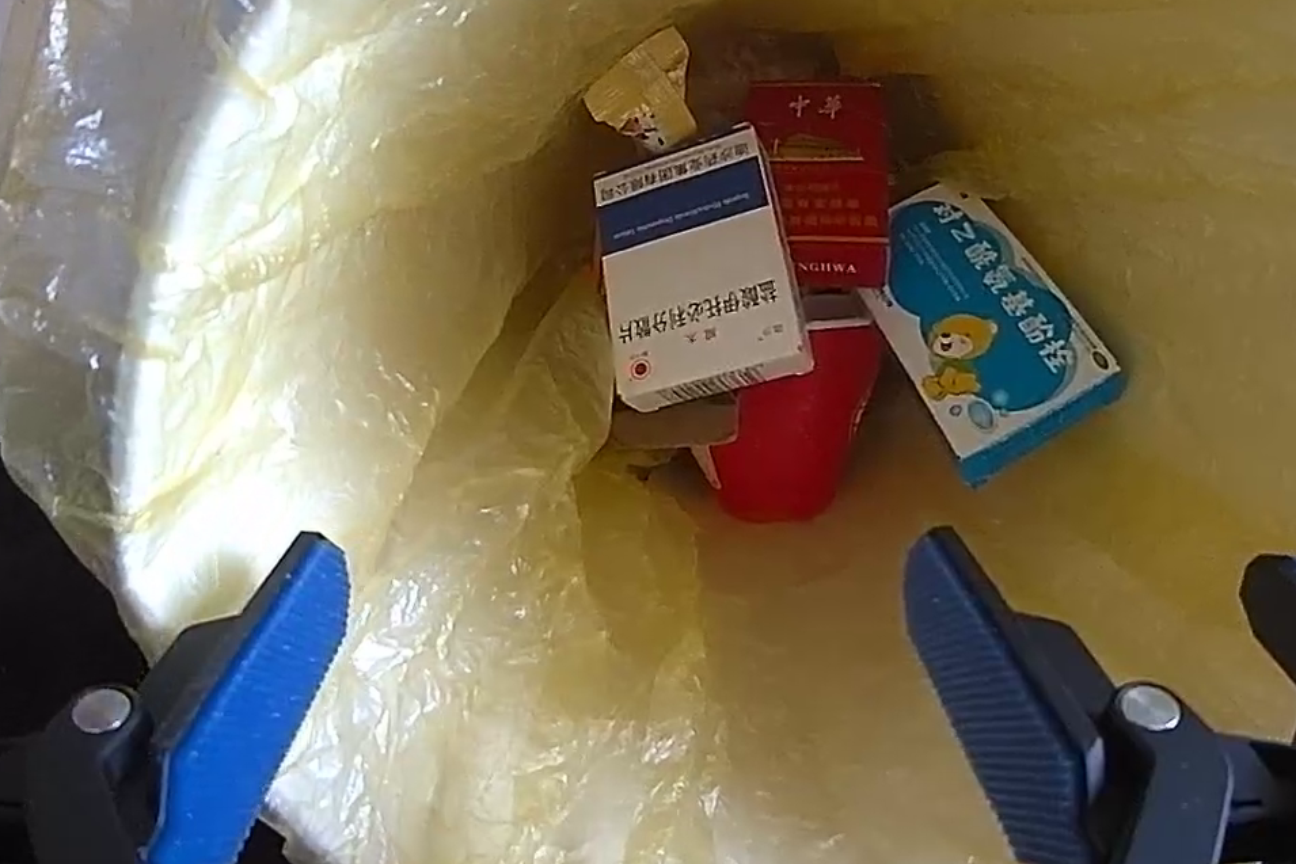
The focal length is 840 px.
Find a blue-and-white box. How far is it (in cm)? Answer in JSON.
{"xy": [698, 270], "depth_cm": 26.6}
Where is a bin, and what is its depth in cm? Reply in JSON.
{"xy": [622, 760], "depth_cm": 15.9}
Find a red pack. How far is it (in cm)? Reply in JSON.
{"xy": [825, 148], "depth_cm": 28.7}
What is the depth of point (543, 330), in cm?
24.9
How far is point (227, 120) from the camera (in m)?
0.078
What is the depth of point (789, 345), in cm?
25.1
